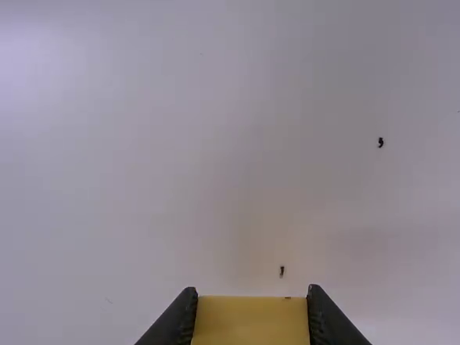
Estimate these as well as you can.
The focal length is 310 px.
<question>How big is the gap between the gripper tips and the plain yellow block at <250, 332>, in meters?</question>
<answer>0.015 m.</answer>
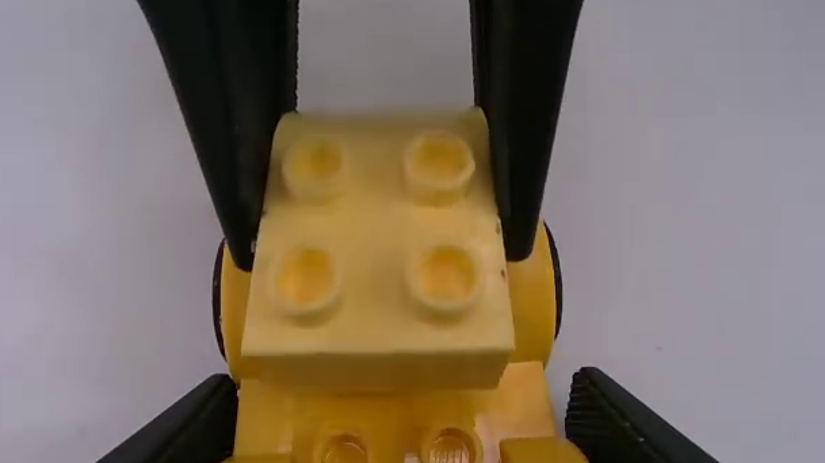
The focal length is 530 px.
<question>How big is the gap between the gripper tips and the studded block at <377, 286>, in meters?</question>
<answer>0.035 m.</answer>
